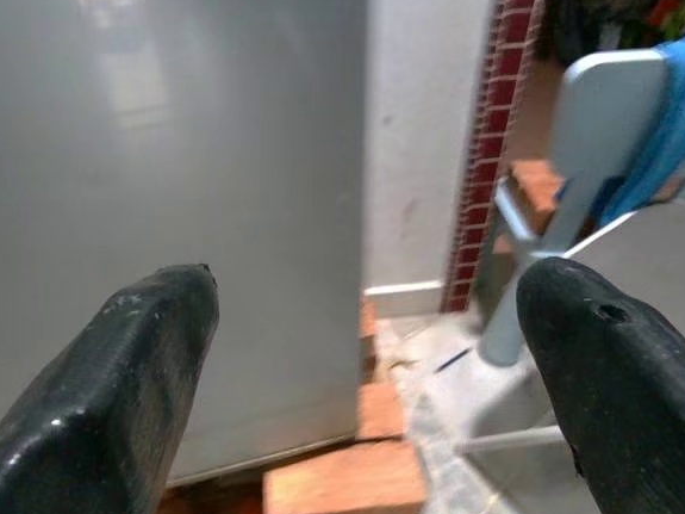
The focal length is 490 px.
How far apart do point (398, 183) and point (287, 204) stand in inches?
22.44

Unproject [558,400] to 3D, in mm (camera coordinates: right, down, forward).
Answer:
(40, 26, 88)

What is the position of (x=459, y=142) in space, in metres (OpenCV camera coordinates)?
(0.226, -0.221, 0.936)

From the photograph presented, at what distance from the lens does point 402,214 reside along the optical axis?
3.328 ft

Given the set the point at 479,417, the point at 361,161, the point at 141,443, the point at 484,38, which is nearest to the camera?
the point at 141,443

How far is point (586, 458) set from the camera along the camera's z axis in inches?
3.08

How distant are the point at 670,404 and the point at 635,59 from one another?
0.740 metres

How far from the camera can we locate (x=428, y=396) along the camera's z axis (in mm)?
1004

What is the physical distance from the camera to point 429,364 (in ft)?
3.523

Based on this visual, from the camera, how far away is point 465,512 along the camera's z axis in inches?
32.47

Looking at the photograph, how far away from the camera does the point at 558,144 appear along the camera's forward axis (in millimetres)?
746

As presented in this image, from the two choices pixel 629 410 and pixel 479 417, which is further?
pixel 479 417

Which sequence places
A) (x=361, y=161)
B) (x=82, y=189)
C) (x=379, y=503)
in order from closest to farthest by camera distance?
1. (x=82, y=189)
2. (x=361, y=161)
3. (x=379, y=503)

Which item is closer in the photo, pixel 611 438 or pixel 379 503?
pixel 611 438

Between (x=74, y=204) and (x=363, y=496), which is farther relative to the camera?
(x=363, y=496)

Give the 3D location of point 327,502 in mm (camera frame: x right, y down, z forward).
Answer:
(-21, 334, 648)

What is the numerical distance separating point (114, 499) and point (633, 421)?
0.072 metres

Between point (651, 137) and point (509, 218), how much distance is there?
1.062 feet

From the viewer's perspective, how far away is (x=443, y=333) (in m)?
1.151

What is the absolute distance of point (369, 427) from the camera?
730 mm

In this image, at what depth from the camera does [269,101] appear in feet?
1.209

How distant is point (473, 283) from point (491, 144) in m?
0.354

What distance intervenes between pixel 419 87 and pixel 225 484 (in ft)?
2.580
